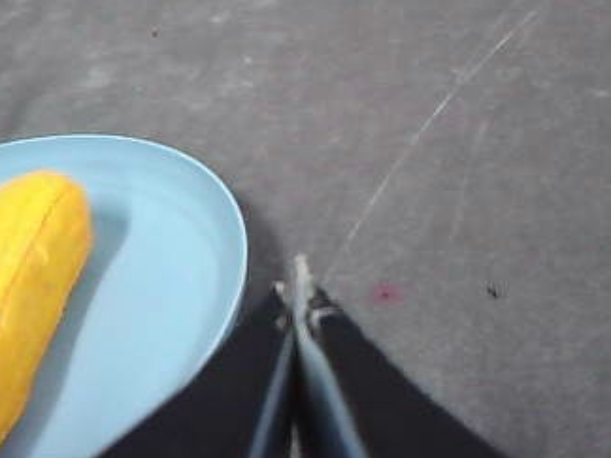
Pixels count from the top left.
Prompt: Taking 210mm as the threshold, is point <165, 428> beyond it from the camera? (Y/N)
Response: N

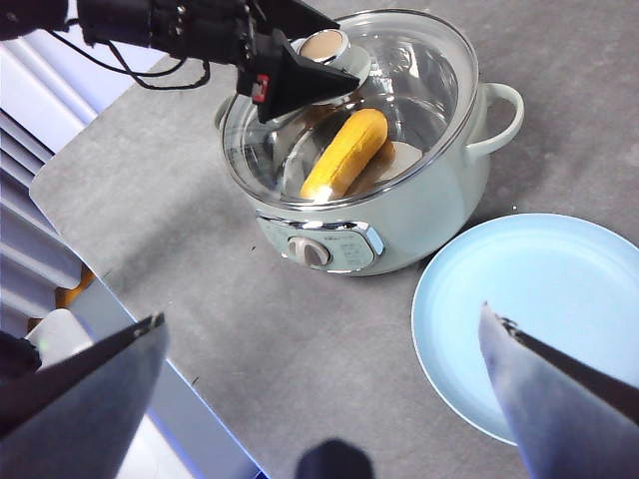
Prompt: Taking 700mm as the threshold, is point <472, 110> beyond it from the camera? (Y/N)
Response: N

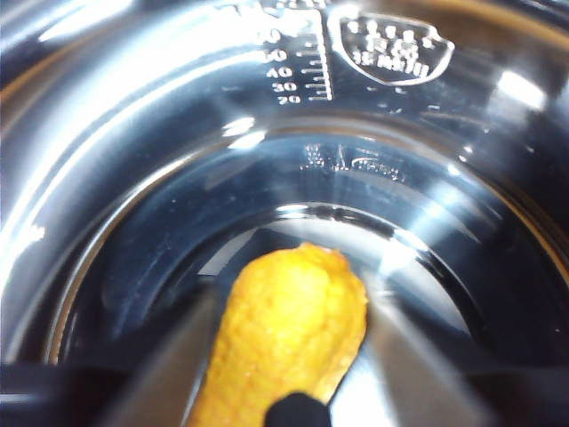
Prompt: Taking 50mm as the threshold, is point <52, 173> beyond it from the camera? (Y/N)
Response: Y

